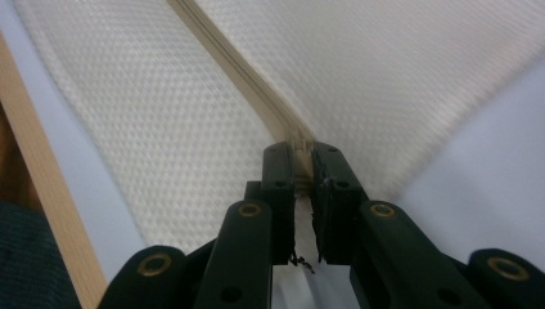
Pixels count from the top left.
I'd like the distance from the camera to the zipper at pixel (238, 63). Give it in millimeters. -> 126 millimeters.
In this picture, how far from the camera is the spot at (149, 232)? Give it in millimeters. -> It's about 100 millimeters away.
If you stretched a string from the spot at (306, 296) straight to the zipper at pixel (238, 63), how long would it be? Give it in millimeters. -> Somewhere around 97 millimeters.
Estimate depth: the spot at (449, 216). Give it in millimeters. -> I'd say 125 millimeters.
